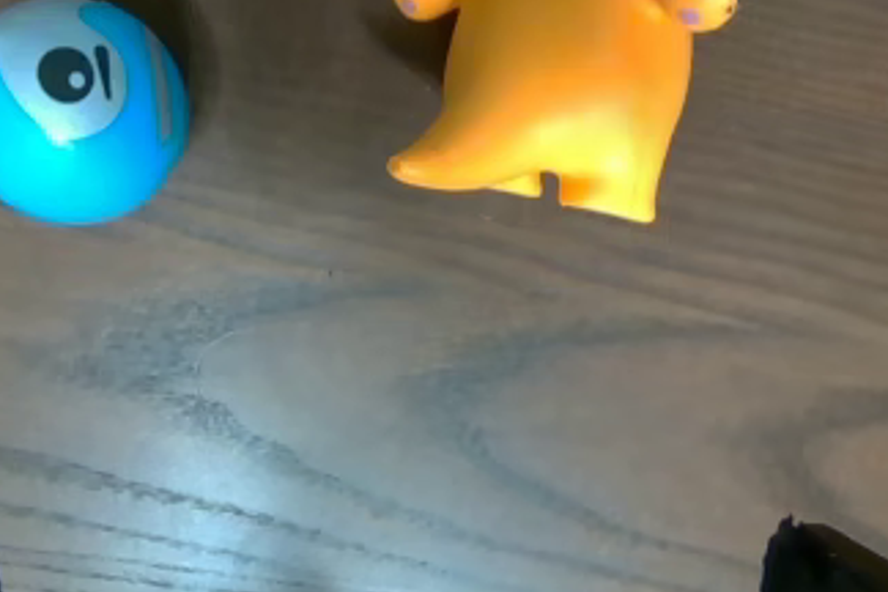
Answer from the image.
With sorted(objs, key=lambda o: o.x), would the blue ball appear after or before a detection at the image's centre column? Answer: before
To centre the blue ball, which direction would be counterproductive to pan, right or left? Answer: right
